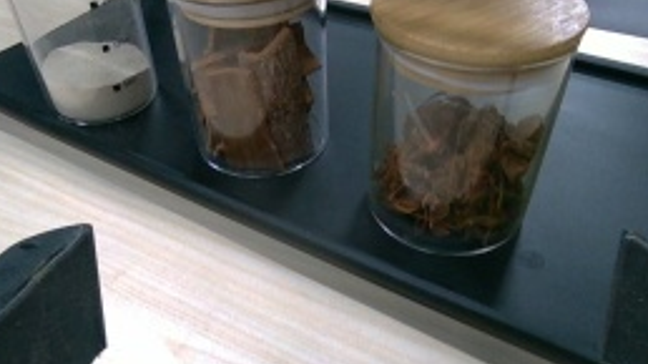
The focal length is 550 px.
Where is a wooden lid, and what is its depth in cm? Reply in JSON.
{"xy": [470, 13], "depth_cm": 17.0}
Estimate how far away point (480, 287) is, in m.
0.198
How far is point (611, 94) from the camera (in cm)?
28.8
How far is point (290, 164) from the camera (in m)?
0.250
